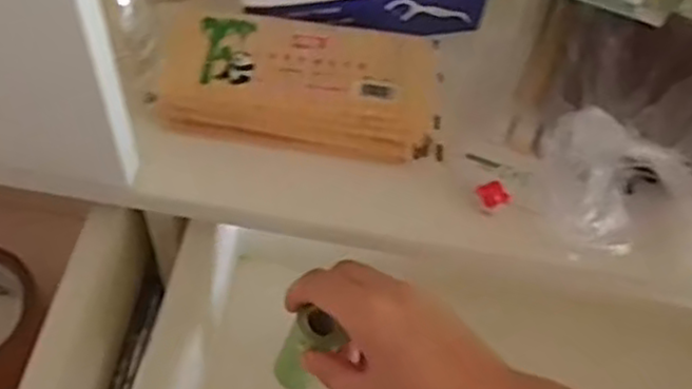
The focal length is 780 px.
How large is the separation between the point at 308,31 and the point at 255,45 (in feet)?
0.107

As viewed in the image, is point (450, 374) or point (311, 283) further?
point (311, 283)

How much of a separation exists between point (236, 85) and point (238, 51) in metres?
0.025

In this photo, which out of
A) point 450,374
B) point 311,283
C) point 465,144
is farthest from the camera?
point 465,144

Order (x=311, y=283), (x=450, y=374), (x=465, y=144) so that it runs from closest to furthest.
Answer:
(x=450, y=374), (x=311, y=283), (x=465, y=144)

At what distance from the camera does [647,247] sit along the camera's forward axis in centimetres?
43.5

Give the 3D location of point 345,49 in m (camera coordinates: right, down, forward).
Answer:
(-0.001, -0.084, 0.446)

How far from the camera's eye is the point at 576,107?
17.62 inches

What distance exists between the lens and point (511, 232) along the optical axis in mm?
435

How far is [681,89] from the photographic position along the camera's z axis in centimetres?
45.9

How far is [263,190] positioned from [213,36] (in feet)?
0.311

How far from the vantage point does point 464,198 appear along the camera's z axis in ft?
1.481

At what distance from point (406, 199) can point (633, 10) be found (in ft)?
0.553

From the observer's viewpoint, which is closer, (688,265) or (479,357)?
(479,357)

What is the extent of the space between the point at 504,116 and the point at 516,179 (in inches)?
1.62

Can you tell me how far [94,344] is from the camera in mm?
505

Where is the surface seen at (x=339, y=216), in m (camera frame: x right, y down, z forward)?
(-0.005, 0.013, 0.460)

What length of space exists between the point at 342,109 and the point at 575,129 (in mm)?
126

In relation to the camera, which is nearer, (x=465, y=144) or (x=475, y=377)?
(x=475, y=377)

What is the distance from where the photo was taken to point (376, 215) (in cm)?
45.8

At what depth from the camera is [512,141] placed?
46.6 centimetres

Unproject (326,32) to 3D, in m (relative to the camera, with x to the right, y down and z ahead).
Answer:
(-0.012, -0.095, 0.452)

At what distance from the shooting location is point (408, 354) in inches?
15.02
